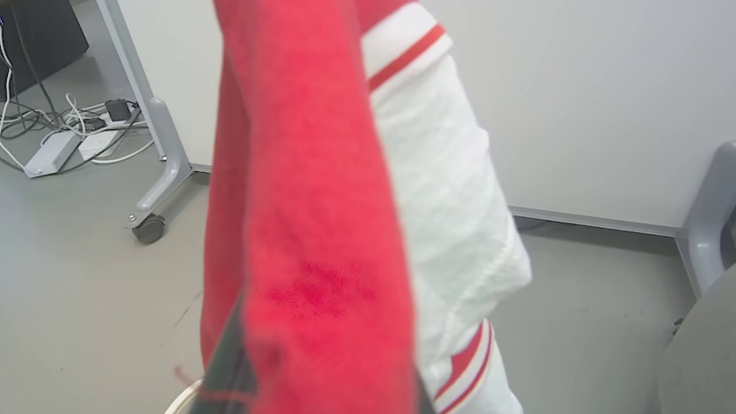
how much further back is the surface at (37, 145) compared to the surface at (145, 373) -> About 549 millimeters.
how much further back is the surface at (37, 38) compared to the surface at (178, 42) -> About 850 millimeters.
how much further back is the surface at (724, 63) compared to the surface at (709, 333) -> About 134 millimeters.
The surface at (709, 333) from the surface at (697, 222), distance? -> 351 millimeters
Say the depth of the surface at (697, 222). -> Estimated at 690 millimeters.
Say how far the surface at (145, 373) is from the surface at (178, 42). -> Around 562 millimeters, point to point.
